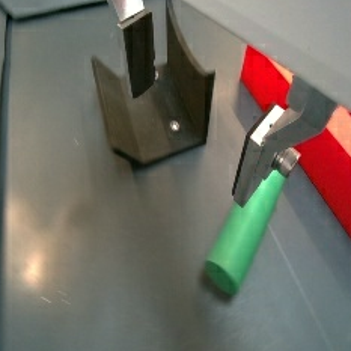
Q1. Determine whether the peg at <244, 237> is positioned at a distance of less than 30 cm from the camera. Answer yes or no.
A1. Yes

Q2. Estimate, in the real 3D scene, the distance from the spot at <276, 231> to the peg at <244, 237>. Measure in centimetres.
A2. 5.4 cm

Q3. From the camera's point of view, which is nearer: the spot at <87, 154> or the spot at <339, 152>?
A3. The spot at <339, 152>

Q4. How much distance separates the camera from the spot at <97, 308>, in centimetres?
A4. 19.4 cm

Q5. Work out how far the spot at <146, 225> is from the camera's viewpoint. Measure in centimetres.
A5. 22.8 cm

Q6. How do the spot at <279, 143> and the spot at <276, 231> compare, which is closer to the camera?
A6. The spot at <279, 143>

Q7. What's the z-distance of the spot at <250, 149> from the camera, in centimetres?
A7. 11.6 cm

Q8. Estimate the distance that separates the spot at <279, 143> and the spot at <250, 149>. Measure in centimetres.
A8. 1.4 cm

